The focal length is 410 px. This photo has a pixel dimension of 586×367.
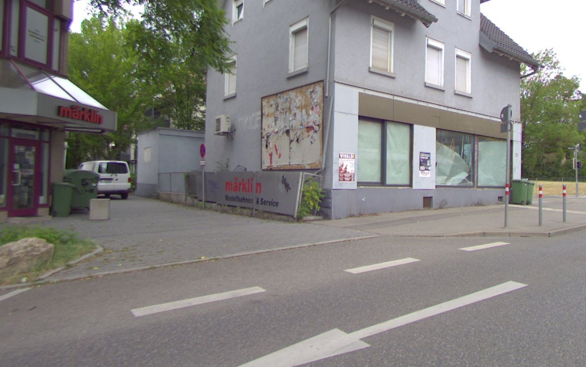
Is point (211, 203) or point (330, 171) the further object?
point (211, 203)

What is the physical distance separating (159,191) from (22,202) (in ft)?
30.6

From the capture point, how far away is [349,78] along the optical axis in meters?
12.2

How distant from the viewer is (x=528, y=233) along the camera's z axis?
9510 mm

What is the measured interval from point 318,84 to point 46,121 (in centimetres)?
785

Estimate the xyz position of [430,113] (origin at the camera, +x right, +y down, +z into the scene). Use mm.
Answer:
(4873, -2385, 14242)

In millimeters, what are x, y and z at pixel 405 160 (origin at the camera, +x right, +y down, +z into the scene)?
(3850, -756, 13860)

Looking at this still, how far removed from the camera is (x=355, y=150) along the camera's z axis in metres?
12.3

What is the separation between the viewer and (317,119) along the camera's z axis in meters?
12.4

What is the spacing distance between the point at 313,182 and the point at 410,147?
4221 mm

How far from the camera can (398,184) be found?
13550mm

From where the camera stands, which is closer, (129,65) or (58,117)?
(129,65)

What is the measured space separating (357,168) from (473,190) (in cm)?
628

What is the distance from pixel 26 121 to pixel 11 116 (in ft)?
3.67

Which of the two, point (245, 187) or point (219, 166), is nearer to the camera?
point (245, 187)

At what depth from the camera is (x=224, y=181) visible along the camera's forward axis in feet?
51.0

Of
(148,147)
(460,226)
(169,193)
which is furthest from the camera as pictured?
(148,147)

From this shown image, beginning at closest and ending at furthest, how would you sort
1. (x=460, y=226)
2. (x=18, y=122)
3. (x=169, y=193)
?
1. (x=460, y=226)
2. (x=18, y=122)
3. (x=169, y=193)

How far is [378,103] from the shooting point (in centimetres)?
1280

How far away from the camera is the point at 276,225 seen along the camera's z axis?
10460 millimetres

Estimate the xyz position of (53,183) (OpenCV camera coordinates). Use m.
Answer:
(-7.45, 0.00, 13.60)

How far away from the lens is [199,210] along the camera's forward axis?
1636 centimetres

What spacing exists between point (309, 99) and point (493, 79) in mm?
8955
